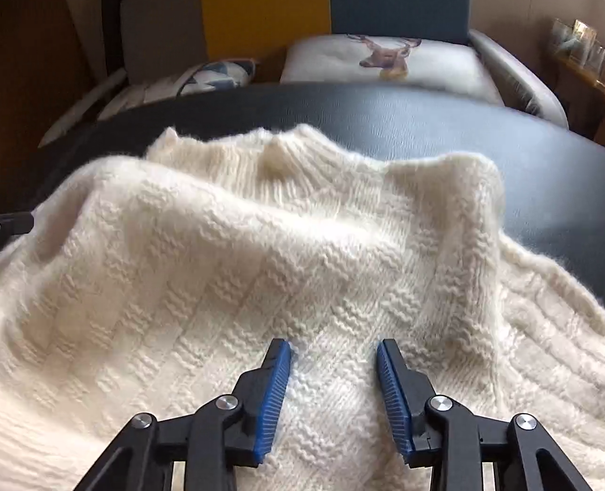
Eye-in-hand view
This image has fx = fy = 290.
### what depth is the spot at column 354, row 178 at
Roughly 0.152 m from the viewpoint.

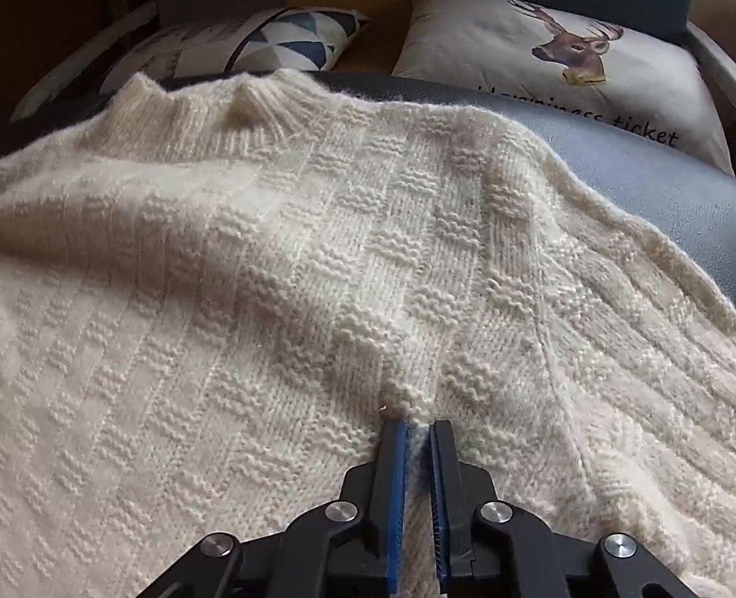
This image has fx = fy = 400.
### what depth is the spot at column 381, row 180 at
Roughly 0.171 m from the viewpoint.

